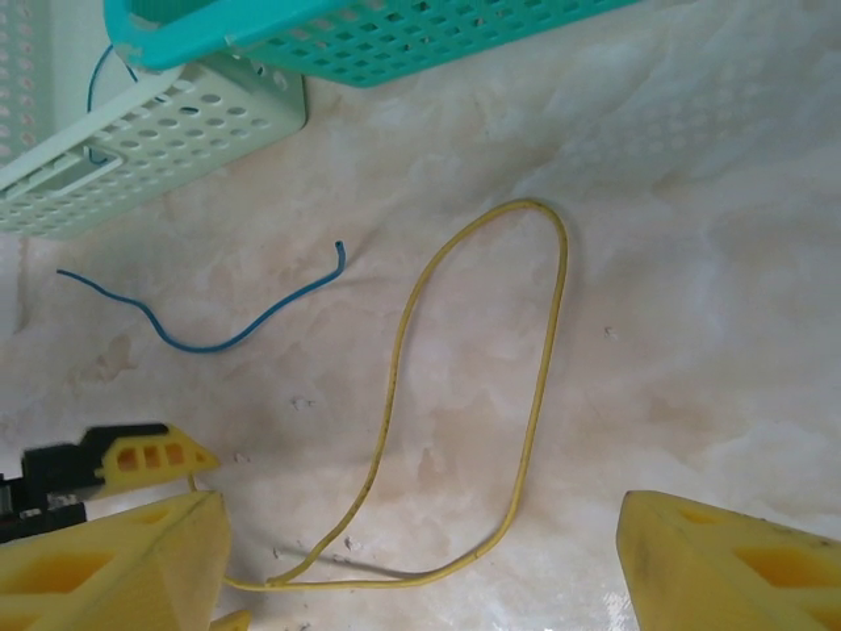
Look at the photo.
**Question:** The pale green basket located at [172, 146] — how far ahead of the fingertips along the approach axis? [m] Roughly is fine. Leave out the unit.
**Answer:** 0.21

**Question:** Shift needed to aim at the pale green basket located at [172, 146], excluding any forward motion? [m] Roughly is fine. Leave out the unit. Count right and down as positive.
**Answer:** [-0.13, -0.04]

